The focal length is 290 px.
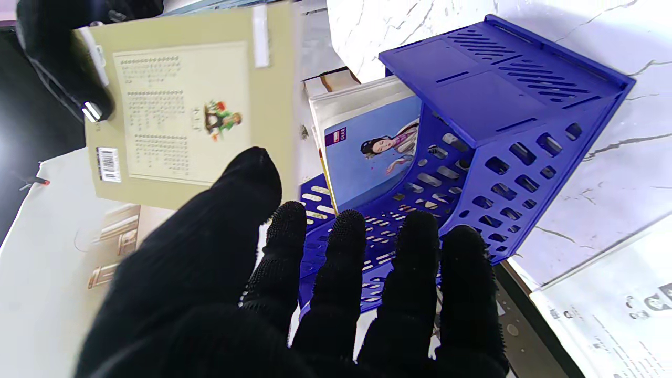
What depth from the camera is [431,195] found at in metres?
0.357

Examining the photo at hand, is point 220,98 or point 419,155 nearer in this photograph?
point 220,98

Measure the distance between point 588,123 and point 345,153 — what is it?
0.670 feet

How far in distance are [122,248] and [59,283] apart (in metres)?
0.174

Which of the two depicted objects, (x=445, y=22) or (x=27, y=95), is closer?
(x=445, y=22)

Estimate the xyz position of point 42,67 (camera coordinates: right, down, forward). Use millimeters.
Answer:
(-229, -106, 228)

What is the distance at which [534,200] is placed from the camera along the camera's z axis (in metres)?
0.293

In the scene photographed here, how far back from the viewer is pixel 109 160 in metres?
0.257

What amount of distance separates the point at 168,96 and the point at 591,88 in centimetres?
32.2

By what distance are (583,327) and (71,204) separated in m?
1.318

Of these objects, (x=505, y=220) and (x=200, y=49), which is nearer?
(x=200, y=49)

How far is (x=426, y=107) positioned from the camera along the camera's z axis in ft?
0.881

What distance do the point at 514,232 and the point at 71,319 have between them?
926mm

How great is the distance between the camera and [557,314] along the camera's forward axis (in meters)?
0.344

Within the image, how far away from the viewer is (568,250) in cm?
30.2

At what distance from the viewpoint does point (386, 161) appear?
0.331 metres

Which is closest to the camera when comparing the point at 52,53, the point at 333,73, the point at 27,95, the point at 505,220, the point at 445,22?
the point at 52,53

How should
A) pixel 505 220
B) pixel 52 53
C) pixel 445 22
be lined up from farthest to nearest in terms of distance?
pixel 445 22 > pixel 505 220 > pixel 52 53

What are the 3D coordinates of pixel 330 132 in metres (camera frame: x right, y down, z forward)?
(0.005, -0.062, 0.268)

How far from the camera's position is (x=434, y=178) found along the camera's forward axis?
1.134 ft

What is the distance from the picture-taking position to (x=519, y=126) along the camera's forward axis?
202 millimetres

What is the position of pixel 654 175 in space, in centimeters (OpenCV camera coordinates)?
(24.5, -1.7, 20.7)

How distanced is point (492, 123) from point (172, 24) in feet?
0.794
